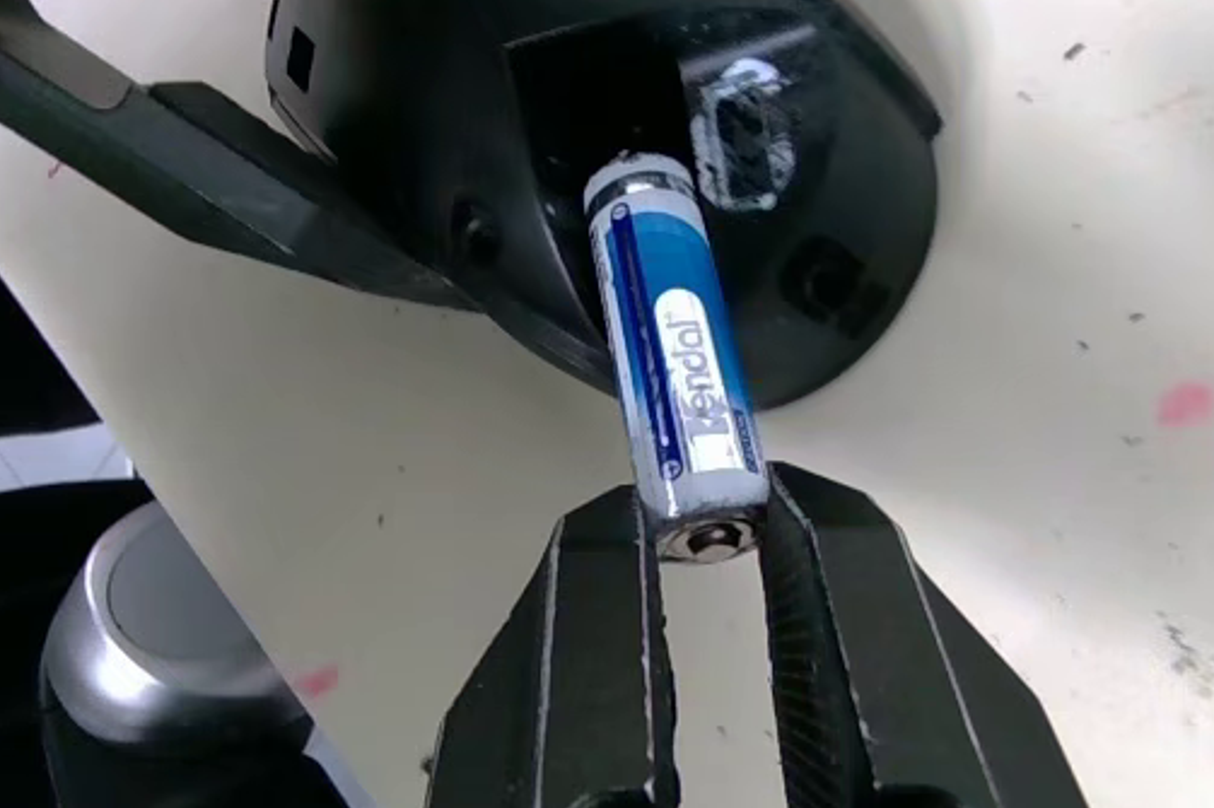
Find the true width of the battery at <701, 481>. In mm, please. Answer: roughly 14 millimetres
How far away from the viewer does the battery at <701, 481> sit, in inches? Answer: About 3.6 inches.
